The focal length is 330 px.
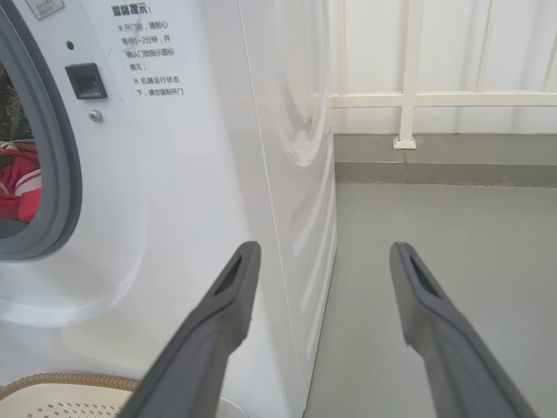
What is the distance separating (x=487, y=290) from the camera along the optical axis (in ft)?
2.052

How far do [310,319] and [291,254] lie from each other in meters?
0.164

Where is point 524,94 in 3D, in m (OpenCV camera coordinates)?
(0.766, -0.362, 0.950)

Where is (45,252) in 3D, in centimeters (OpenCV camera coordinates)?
(-23.4, 4.4, 34.8)

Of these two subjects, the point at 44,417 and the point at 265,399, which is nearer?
the point at 265,399

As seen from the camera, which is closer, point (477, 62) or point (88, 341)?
point (88, 341)

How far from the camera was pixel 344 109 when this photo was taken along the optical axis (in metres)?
1.241

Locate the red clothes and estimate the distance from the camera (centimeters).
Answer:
(5, 182), 40.3 centimeters

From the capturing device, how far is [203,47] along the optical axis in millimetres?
178

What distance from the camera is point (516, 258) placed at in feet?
2.265

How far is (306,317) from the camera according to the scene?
44.5 centimetres

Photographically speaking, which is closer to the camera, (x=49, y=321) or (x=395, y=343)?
(x=49, y=321)

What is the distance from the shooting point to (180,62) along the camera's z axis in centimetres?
18.4

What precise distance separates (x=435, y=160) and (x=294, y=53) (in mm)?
846

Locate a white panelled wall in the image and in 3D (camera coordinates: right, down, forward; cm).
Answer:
(528,45), at (78.1, -51.6, 95.0)

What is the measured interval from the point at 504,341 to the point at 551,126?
3.168 ft

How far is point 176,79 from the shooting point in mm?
190

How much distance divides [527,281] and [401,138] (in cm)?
65.2

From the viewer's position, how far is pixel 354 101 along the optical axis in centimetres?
115.5

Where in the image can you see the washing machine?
[189,178]
